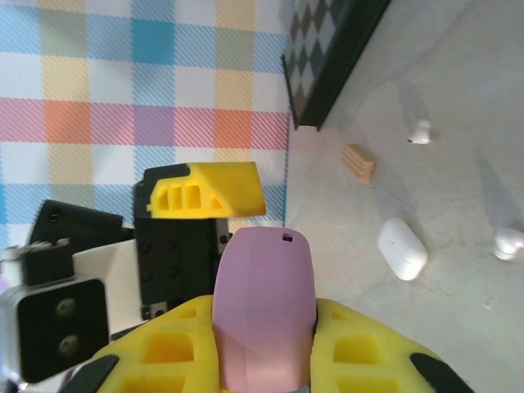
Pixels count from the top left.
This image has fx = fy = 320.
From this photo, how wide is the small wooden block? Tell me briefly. About 30 mm.
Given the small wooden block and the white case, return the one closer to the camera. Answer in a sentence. The white case is closest.
